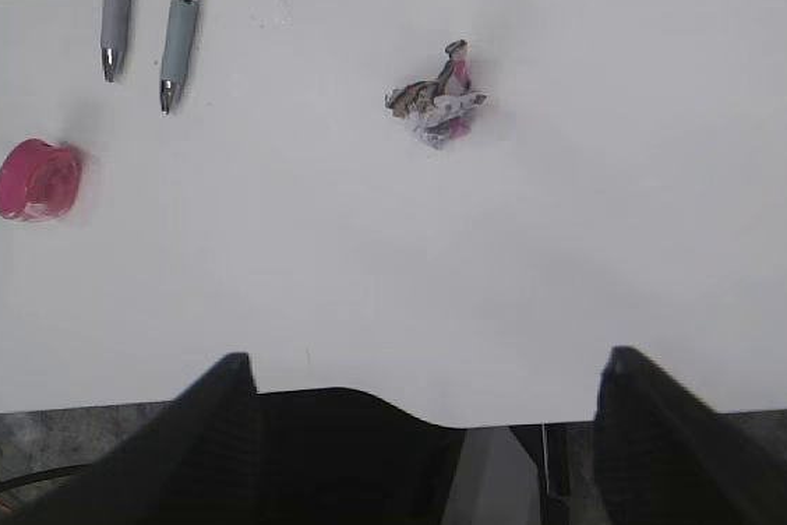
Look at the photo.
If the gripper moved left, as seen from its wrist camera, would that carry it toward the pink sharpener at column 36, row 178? Yes
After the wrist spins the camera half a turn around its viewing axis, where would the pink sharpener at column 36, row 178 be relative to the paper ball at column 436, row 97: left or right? Right
